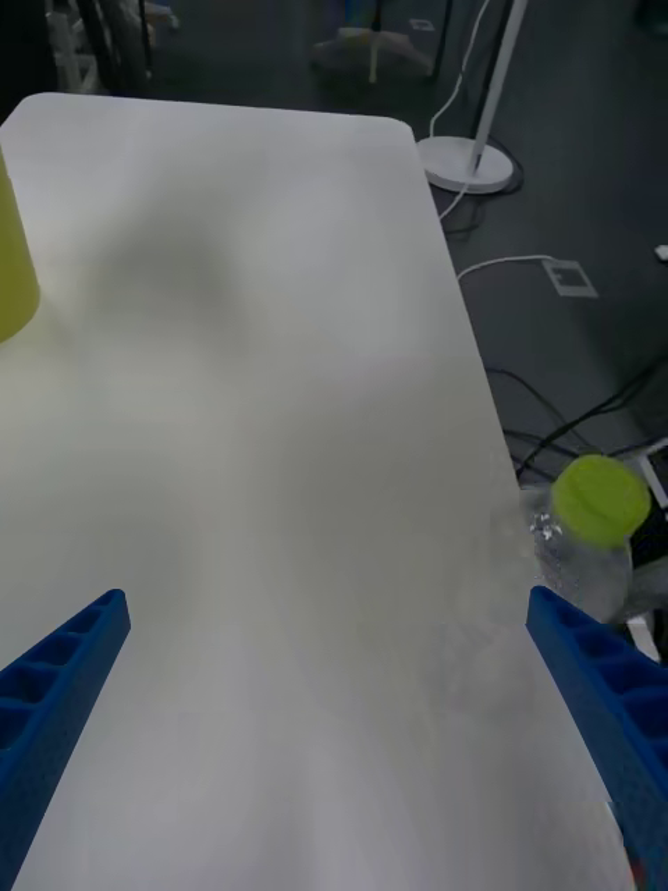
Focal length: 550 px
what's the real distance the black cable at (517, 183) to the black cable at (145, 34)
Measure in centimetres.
208.8

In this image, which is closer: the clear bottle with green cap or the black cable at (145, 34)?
clear bottle with green cap

